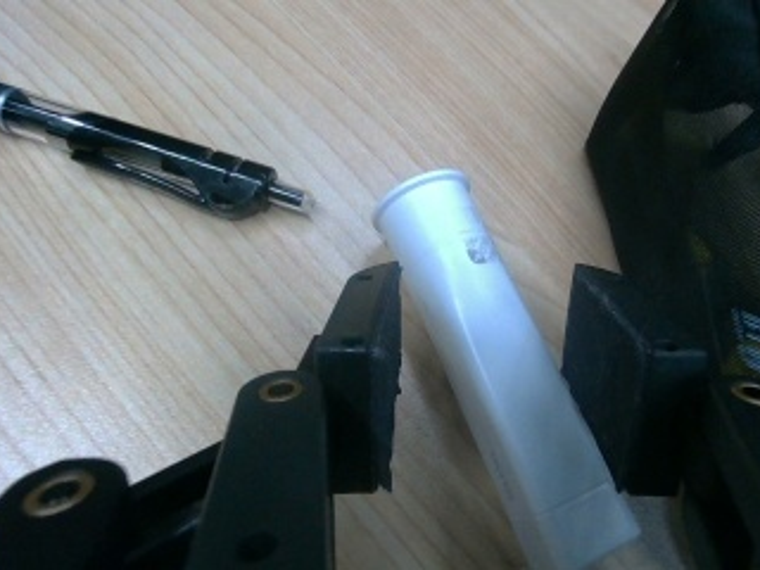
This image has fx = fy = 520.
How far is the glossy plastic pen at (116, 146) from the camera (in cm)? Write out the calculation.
Physical span ≈ 1.3 cm
Edge pixels: (110, 168), (125, 121)
Span in pixels = √((125 - 110)² + (168 - 121)²) = 49 px
Distance = focal length × physical span / span in pixels = 520 × 1.3 / 49 = 13.8 cm
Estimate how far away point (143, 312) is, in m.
0.12
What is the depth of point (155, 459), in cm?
10.7
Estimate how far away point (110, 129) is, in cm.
12.8
